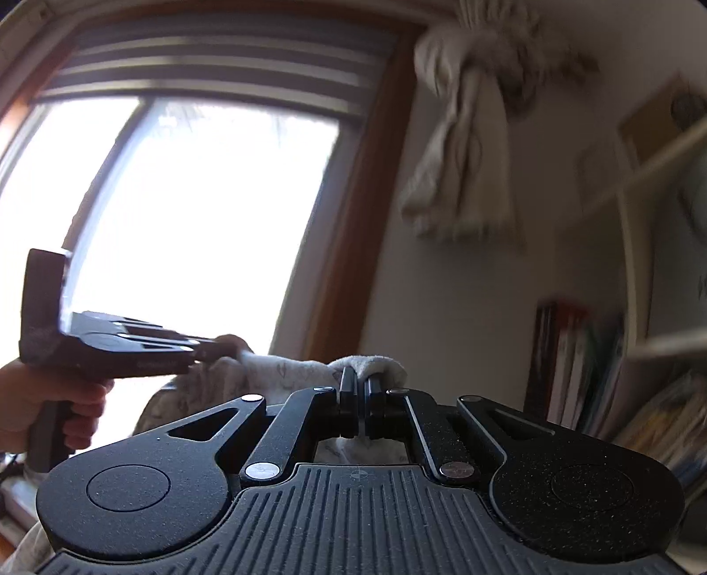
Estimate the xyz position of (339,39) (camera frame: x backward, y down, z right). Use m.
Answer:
(-0.609, -0.604, -0.044)

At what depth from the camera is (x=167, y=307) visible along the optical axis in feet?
1.80

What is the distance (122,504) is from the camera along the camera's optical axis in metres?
0.04

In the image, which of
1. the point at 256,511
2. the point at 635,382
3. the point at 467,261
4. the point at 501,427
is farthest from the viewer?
the point at 467,261

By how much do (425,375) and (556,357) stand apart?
219mm

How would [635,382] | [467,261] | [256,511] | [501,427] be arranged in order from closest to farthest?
[256,511] < [501,427] < [635,382] < [467,261]

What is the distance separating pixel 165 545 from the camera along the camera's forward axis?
0.03m

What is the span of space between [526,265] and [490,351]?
175mm

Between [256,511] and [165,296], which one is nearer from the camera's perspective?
[256,511]

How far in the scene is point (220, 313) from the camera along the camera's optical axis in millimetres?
553

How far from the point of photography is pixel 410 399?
8.9 cm

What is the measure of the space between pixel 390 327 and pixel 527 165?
44.4cm

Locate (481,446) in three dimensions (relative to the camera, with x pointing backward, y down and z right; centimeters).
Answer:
(-6.7, 3.4, 2.8)

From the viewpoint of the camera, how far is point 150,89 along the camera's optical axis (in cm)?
58.0

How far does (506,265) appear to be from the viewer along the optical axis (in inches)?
21.67

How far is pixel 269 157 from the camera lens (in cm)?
60.8

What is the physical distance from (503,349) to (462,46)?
0.52 m

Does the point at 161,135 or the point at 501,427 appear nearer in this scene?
the point at 501,427

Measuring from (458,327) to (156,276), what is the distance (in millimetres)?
561

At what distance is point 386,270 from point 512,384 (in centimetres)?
29.4

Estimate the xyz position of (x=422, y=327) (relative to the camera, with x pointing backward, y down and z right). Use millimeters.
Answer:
(-525, 50, 104)

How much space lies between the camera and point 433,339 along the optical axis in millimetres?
523

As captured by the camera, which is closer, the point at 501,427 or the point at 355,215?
the point at 501,427
